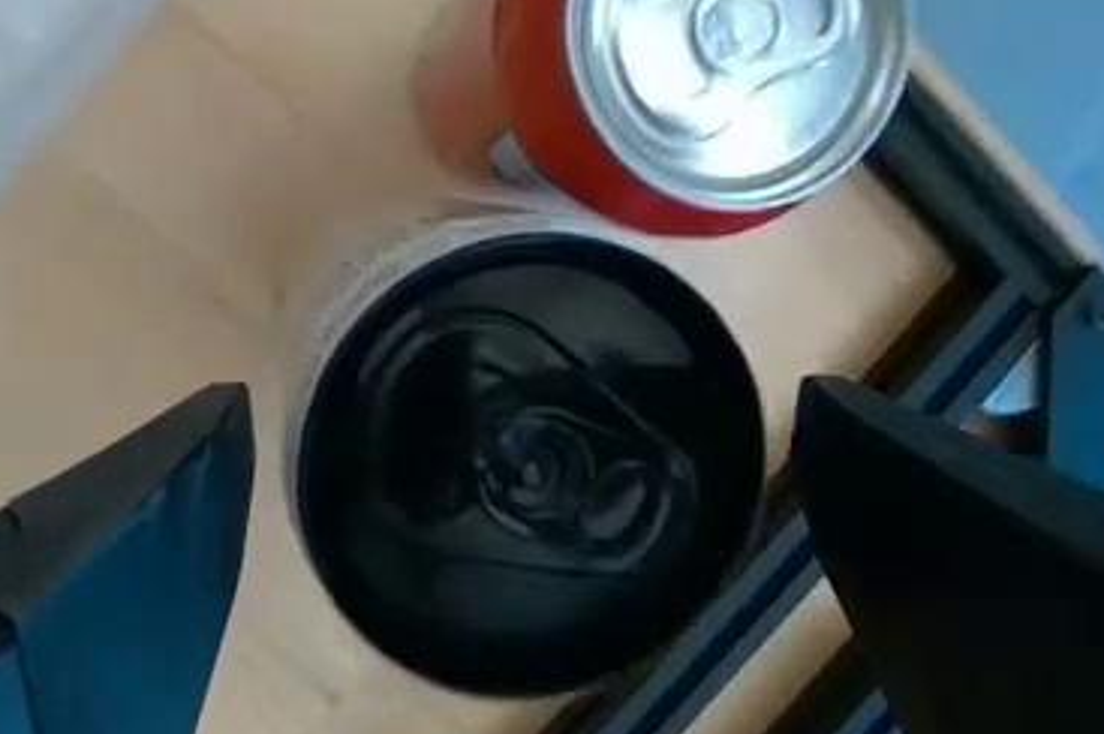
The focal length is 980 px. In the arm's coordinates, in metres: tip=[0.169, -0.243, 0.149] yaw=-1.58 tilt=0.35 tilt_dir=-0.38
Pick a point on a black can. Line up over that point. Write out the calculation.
Black can: at (527, 455)
Where the gripper would land: (507, 429)
Offset right in the picture ≈ 0.003 m
Offset up in the picture ≈ -0.003 m
Picture right, in the arm's axes = (cos(yaw), sin(yaw)) = (cos(-1.58), sin(-1.58)) = (-0.009, -1.000)
Picture up, in the arm's axes = (-sin(yaw), cos(yaw)) = (1.000, -0.009)
Move = offset right · picture right + offset up · picture up = 0.003 · (-0.009, -1.000) + (-0.003) · (1.000, -0.009) = (-0.003, -0.003) m
Target = tip + move = (0.169, -0.243) + (-0.003, -0.003) = (0.166, -0.246) m
Length of the move = √((-0.003)² + (-0.003)²) = 0.004 m
Lined up before moving (within 0.02 m)? 0.004 < 0.02, so yes
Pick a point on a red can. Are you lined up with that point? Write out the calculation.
Red can: at (702, 19)
Where the gripper would land: (507, 429)
Offset right in the picture ≈ 0.034 m
Offset up in the picture ≈ 0.054 m
Picture right, in the arm's axes = (cos(yaw), sin(yaw)) = (cos(-1.58), sin(-1.58)) = (-0.009, -1.000)
Picture up, in the arm's axes = (-sin(yaw), cos(yaw)) = (1.000, -0.009)
Move = offset right · picture right + offset up · picture up = 0.034 · (-0.009, -1.000) + 0.054 · (1.000, -0.009) = (0.054, -0.034) m
Target = tip + move = (0.169, -0.243) + (0.054, -0.034) = (0.223, -0.277) m
Length of the move = √(0.054² + (-0.034)²) = 0.064 m
Lined up (within 0.02 m)? 0.064 ≥ 0.02, so no
